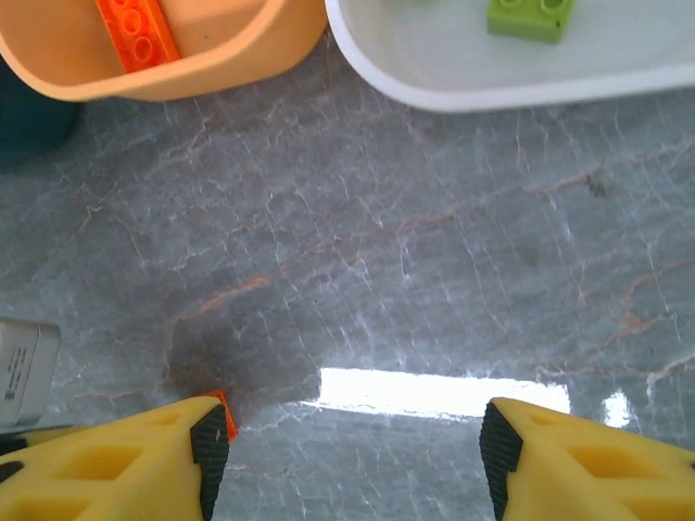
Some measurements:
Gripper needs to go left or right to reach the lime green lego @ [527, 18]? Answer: right
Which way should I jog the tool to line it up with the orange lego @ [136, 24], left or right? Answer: left
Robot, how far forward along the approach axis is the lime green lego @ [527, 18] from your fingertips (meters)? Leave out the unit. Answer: 0.124
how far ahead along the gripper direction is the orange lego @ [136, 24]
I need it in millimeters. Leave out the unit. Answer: 199
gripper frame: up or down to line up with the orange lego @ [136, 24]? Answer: up
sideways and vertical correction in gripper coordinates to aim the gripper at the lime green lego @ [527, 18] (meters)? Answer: 0.070 right, 0.085 up
